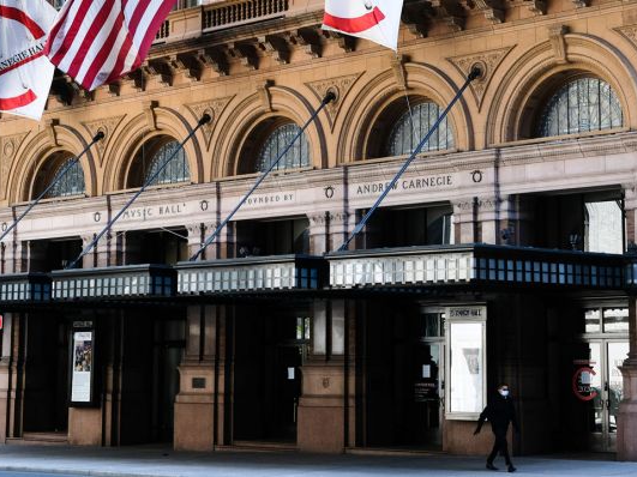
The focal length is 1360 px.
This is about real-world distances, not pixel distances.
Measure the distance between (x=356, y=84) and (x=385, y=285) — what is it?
26.7 ft

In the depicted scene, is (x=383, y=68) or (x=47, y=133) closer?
(x=383, y=68)

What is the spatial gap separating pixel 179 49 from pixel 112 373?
9.27 meters

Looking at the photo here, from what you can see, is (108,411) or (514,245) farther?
(108,411)

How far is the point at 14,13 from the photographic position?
37.5 m

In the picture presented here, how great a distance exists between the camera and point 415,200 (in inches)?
1270

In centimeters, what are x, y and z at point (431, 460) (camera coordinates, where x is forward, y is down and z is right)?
(3032, 494, 250)

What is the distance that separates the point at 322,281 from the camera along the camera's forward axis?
2894 cm

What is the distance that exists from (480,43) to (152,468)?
12138 millimetres

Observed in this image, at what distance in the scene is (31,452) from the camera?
119 ft

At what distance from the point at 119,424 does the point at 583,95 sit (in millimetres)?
16172

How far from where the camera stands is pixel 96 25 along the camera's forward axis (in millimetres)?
34581

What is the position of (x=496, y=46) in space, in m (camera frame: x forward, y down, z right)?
(31.23, -4.41, 4.06)

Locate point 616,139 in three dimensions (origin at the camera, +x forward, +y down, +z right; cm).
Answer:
(2878, -209, 627)

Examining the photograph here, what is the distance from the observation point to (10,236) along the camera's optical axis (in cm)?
4167

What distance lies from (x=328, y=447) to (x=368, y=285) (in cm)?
693

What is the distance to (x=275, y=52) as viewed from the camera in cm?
3519

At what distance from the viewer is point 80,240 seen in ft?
134

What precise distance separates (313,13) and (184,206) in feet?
22.5

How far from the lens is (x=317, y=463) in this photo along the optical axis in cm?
3027

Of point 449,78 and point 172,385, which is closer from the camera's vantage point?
point 449,78
